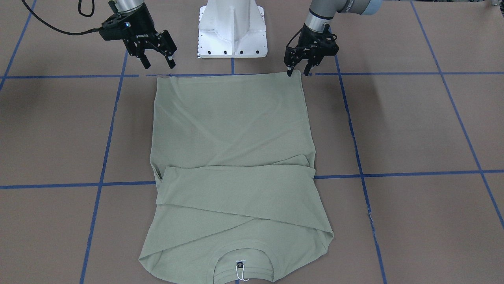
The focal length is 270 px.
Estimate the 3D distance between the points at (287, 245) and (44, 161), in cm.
77.5
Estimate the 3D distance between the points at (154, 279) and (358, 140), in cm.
73.9
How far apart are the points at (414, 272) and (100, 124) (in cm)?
104.0
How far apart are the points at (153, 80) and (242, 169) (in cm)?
46.2
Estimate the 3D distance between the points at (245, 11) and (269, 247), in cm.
77.9
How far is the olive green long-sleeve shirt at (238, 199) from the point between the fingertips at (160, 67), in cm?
45.3
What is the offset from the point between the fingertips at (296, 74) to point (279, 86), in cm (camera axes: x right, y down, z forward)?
-5.9, 3.9, 2.0
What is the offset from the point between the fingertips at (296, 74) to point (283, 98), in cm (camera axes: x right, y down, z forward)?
-4.8, 8.5, -0.2
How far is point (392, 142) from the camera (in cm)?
91.8
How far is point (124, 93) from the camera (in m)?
0.95
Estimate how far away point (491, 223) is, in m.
0.81
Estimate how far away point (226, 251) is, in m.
0.75
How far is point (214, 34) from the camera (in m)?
1.06
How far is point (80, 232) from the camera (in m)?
0.75
